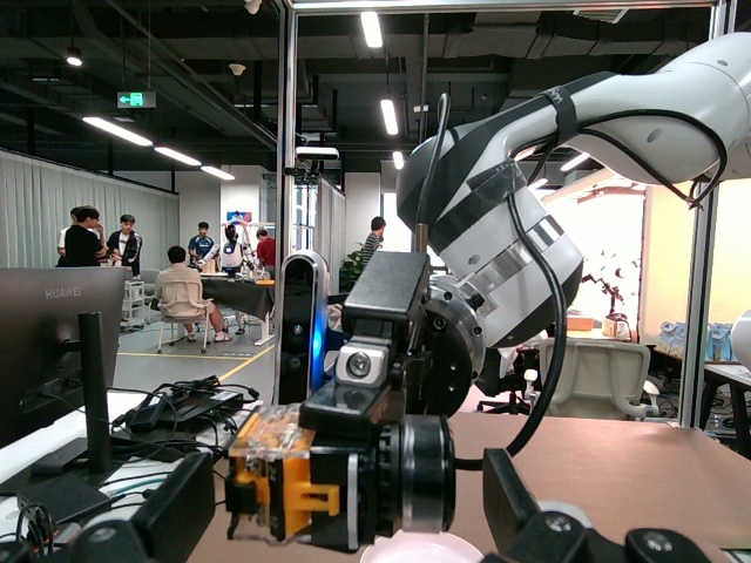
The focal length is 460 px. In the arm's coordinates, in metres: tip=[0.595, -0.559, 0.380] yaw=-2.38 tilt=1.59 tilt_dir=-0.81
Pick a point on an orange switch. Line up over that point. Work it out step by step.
Orange switch: pixel (286, 475)
Going straight down, the gripper lands at: (350, 481)
Gap right in the picture ≈ -0.023 m
Gap up in the picture ≈ 0.002 m
Picture right, in the arm's axes = (cos(yaw), sin(yaw)) = (cos(-2.38), sin(-2.38)) = (-0.724, -0.690)
Picture up, in the arm's axes = (-sin(yaw), cos(yaw)) = (0.690, -0.724)
Move = gap right · picture right + gap up · picture up = -0.023 · (-0.724, -0.690) + 0.002 · (0.690, -0.724) = (0.018, 0.014) m
Target = tip + move = (0.595, -0.559) + (0.018, 0.014) = (0.613, -0.545) m
Distance to move = √(0.018² + 0.014²) = 0.023 m
Lined up to begin with (within 0.02 m)? 0.023 ≥ 0.02, so no
